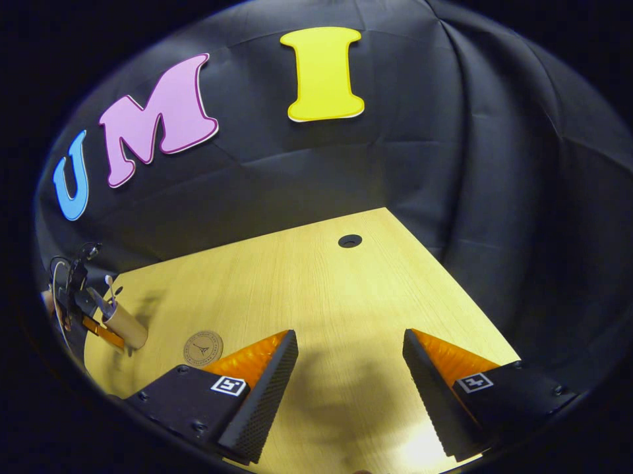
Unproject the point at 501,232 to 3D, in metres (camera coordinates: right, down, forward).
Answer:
(0.476, -0.019, 0.396)

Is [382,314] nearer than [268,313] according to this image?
Yes

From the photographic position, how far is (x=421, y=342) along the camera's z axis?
0.107 m

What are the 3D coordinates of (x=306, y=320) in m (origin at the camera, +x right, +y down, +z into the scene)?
(-0.017, 0.137, 0.288)

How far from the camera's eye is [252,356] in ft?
0.346

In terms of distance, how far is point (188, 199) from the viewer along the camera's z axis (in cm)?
46.8

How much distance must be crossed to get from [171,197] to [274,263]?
1.121ft

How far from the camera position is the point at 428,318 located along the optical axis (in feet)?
0.765

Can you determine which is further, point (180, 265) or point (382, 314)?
point (180, 265)

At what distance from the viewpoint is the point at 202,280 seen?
0.438m

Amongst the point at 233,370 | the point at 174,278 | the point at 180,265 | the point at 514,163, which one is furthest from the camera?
the point at 180,265

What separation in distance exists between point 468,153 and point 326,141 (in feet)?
1.175

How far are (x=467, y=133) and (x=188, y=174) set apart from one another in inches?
27.30

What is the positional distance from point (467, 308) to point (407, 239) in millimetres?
226

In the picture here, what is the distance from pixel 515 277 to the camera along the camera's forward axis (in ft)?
1.276

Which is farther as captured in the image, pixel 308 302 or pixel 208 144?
pixel 208 144

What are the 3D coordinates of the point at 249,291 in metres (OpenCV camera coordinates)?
(-0.129, 0.115, 0.374)

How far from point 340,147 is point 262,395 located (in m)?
0.507

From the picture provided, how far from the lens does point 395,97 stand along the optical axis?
363 millimetres

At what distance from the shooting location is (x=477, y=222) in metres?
0.446

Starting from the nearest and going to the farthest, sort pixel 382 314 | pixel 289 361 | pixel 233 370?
pixel 233 370, pixel 289 361, pixel 382 314

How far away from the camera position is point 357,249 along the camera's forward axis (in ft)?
1.405

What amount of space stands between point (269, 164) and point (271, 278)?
0.288m
